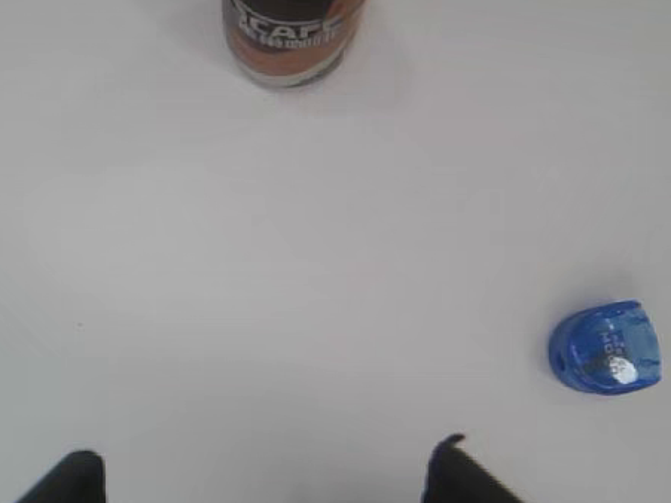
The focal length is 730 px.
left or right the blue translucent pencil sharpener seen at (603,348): Right
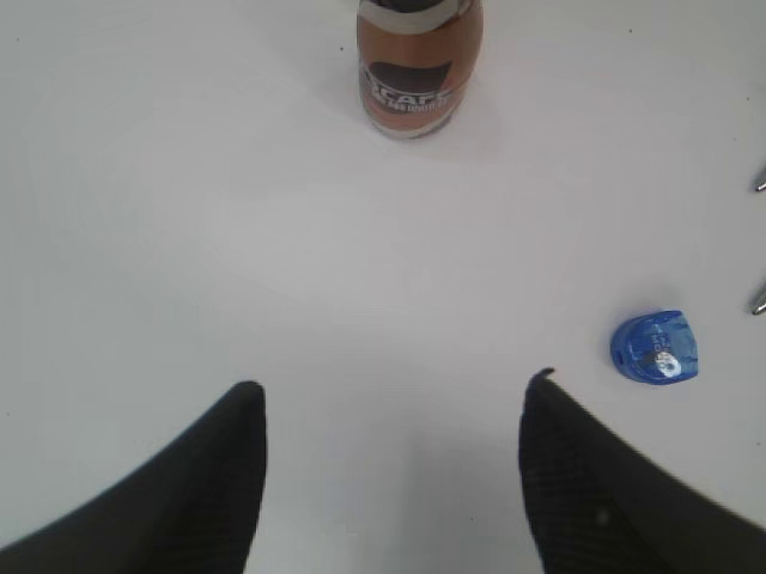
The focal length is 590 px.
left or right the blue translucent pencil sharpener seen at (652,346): Right
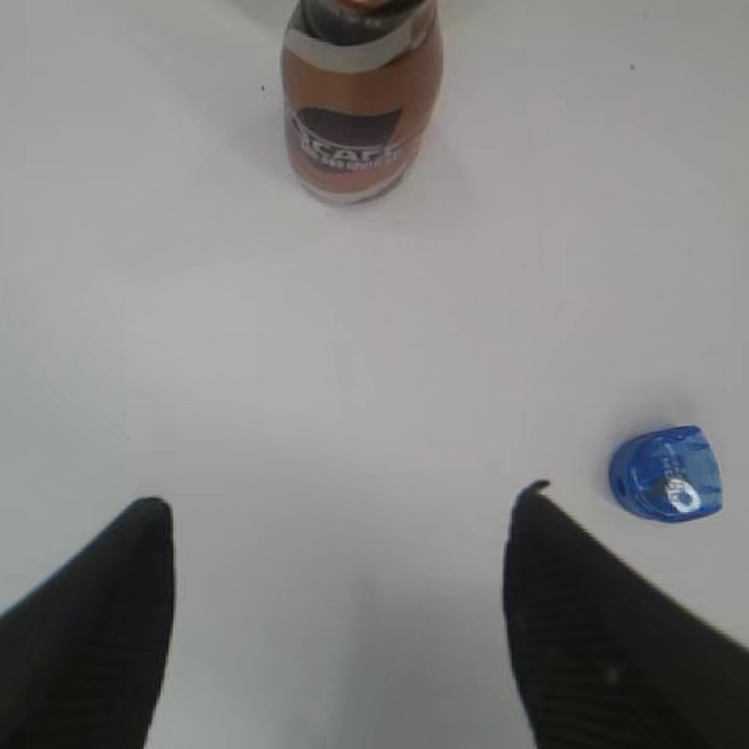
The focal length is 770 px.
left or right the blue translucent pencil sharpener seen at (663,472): Right
